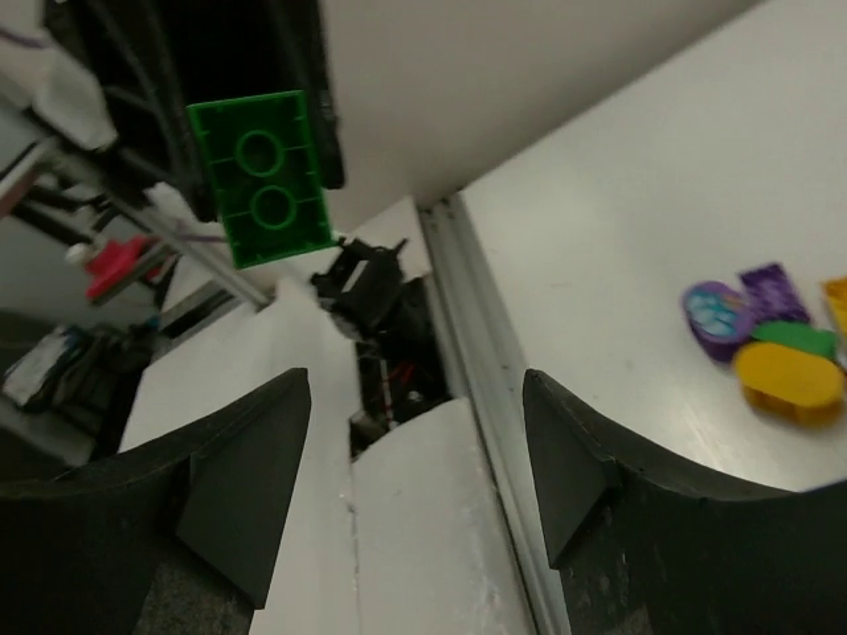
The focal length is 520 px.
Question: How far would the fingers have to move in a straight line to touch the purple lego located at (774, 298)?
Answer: approx. 36.1 centimeters

